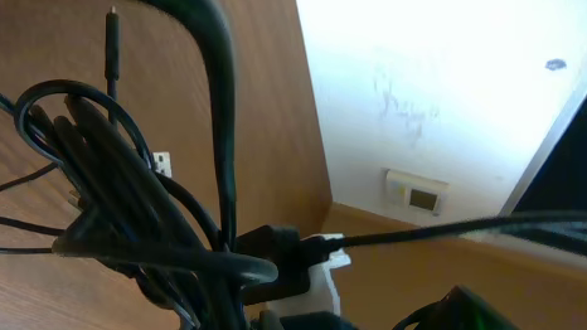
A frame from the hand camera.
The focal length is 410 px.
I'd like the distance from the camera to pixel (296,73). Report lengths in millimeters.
663
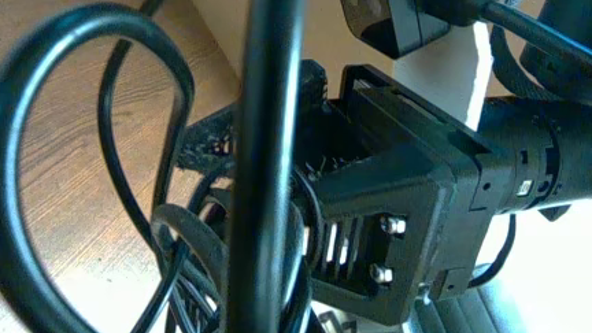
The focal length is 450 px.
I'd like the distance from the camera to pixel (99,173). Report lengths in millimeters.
433
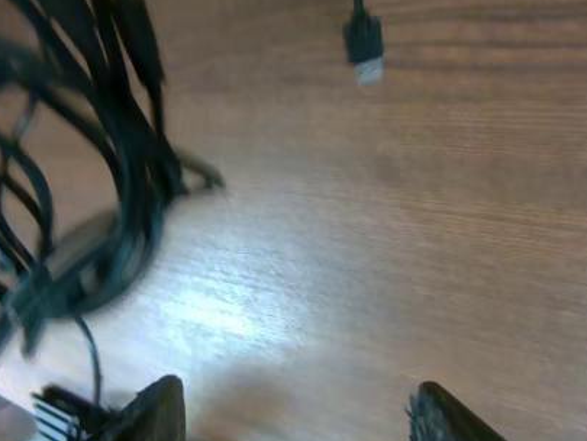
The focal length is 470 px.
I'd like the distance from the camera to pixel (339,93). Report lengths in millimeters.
259
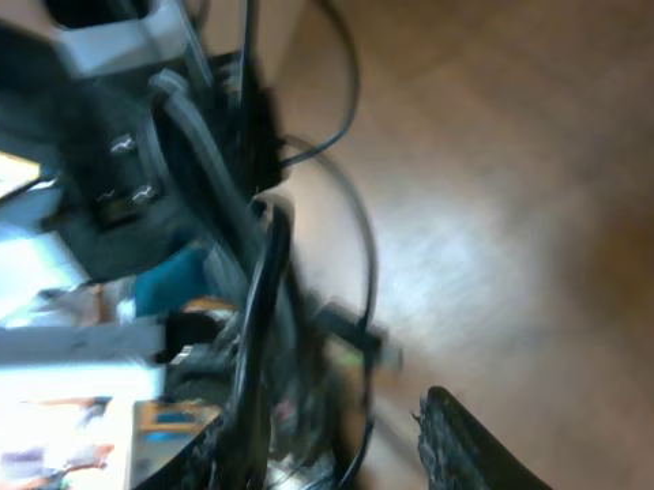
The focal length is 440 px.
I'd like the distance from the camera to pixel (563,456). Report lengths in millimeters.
240
